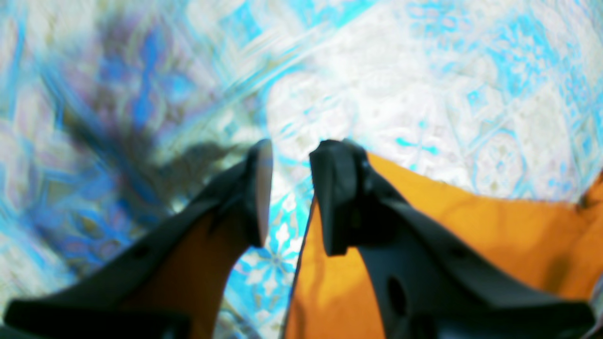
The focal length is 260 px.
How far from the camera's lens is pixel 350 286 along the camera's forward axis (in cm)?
24.7

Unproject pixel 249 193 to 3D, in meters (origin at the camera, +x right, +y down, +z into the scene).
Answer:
(-0.019, 0.007, 0.086)

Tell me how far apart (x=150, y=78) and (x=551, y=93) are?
1.388ft

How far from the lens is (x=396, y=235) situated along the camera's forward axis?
0.08 metres

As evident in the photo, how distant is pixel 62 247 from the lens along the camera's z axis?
163 mm

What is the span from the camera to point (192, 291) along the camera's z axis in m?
0.07

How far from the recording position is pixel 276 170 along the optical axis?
0.20m

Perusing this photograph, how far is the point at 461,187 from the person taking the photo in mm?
276

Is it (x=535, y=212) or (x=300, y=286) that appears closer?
(x=300, y=286)

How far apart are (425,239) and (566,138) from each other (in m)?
0.41

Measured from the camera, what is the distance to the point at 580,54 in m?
0.31

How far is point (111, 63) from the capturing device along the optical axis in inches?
6.23

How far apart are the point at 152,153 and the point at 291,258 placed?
13.6cm

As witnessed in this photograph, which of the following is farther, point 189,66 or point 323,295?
point 323,295

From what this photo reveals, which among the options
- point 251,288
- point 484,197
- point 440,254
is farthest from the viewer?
point 484,197

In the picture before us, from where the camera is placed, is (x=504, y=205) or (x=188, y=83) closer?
(x=188, y=83)

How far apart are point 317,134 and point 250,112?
0.06 meters

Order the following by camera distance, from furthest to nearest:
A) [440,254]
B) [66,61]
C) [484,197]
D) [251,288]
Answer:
1. [484,197]
2. [251,288]
3. [66,61]
4. [440,254]

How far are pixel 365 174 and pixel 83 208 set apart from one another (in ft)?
0.60

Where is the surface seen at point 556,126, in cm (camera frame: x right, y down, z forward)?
(31.6, -5.7, 31.8)

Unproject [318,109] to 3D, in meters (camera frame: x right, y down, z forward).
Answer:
(0.010, -0.051, 0.206)

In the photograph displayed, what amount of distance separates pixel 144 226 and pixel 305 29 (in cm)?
18.6

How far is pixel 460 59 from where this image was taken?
0.805ft
